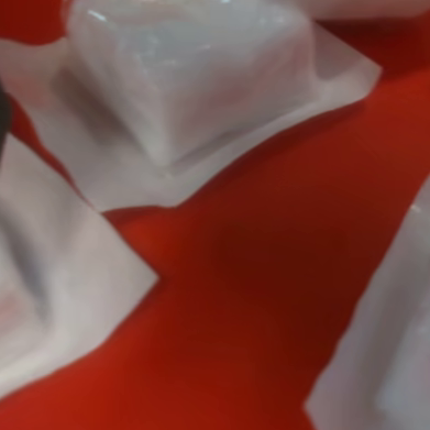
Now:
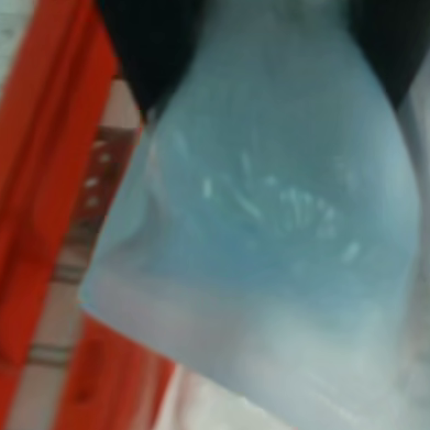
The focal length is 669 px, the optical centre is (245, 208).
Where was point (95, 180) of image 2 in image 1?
out of view
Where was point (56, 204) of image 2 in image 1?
out of view
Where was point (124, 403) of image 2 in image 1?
out of view
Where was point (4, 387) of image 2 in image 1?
out of view
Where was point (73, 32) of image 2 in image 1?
out of view
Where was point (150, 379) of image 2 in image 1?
out of view
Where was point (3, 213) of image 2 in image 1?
out of view
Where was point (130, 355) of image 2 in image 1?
out of view
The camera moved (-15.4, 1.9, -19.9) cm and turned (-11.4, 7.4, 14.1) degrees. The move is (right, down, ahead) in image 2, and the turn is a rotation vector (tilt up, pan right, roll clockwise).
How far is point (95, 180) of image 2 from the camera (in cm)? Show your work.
Same point in image 1: out of view, so can't triangulate
Estimated depth: about 31.7 cm
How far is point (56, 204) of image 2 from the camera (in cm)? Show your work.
Same point in image 1: out of view, so can't triangulate
Estimated depth: about 30.8 cm
